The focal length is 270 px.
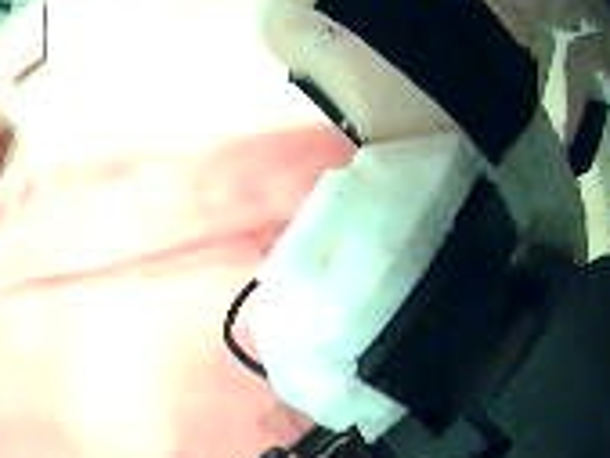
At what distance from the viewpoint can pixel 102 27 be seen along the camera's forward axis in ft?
0.409

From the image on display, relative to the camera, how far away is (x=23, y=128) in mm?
117

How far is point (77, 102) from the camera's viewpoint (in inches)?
4.77

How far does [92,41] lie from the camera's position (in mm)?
124

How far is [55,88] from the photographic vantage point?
120 millimetres

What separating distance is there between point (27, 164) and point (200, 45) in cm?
13.8

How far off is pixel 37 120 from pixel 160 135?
10.4 centimetres

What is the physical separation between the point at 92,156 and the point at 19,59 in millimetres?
141

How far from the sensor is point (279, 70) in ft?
0.422

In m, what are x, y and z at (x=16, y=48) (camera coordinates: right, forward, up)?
(-0.213, 0.119, 0.173)

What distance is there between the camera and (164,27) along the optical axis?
12.7 centimetres

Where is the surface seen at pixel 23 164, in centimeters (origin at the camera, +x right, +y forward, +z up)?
(-17.9, 11.5, 5.5)

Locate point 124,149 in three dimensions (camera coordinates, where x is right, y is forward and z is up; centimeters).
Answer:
(-9.1, 12.1, 4.6)

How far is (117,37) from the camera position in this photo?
125mm

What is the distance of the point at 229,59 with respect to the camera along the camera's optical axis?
0.128 metres

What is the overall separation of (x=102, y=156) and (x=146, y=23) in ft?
0.297
